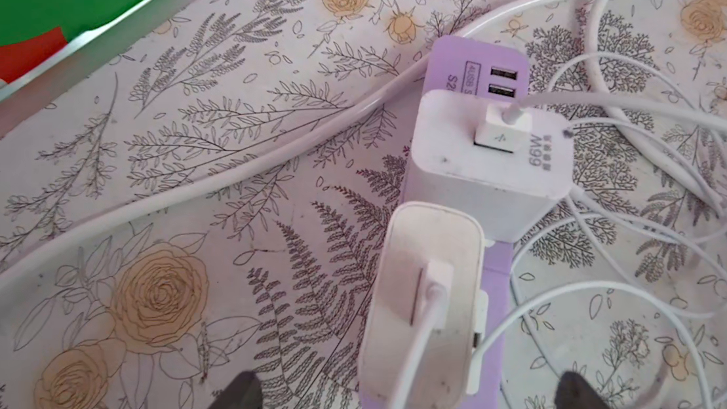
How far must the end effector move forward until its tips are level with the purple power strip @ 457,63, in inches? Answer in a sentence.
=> Along the gripper's pointing direction, the purple power strip @ 457,63 lies ahead of the fingertips by 4.4 inches.
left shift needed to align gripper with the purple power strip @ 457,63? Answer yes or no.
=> No
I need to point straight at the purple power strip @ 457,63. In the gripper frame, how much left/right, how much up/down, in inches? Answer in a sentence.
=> The alignment correction needed for the purple power strip @ 457,63 in gripper coordinates is 0.8 inches right and 1.3 inches up.
